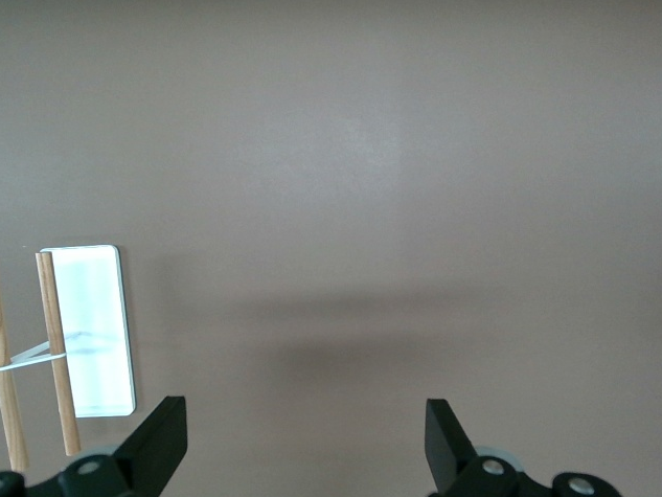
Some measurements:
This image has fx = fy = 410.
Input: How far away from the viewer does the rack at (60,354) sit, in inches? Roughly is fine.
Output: Somewhere near 18 inches.
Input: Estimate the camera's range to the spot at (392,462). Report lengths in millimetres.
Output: Roughly 571 millimetres.
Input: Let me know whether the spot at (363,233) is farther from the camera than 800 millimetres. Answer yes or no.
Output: No.
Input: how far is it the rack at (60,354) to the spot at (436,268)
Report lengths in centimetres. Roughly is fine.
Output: It's about 47 centimetres.
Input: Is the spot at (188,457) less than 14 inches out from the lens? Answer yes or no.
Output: No.
